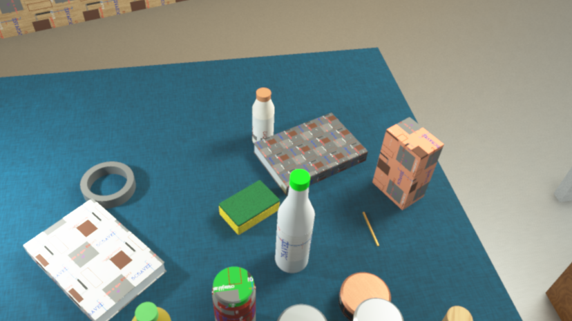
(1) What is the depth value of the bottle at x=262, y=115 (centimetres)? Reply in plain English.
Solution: The camera is 105.4 cm from the bottle at x=262, y=115.
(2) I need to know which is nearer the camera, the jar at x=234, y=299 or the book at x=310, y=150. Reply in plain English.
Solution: It's the jar.
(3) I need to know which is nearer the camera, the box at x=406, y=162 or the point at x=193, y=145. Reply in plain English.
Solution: Going with the box at x=406, y=162.
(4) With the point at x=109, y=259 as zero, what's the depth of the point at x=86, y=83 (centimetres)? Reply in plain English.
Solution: About 35.3 cm.
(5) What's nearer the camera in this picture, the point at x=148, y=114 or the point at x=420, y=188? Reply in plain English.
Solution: Should be the point at x=420, y=188.
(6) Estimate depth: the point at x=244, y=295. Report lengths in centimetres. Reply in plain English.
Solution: That's 73.2 cm.
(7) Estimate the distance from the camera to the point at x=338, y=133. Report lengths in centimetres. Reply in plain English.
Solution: 112.1 cm.
